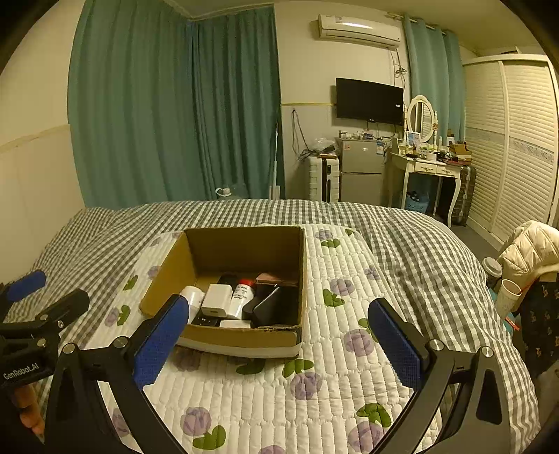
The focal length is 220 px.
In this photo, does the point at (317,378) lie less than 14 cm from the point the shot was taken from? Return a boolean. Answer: False
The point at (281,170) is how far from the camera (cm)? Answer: 222.9 cm
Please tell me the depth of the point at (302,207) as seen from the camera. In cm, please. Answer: 63.0 cm
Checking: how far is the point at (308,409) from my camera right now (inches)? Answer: 8.1 in
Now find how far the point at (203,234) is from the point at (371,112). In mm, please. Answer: 2164 mm
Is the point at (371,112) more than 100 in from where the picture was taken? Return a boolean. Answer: False
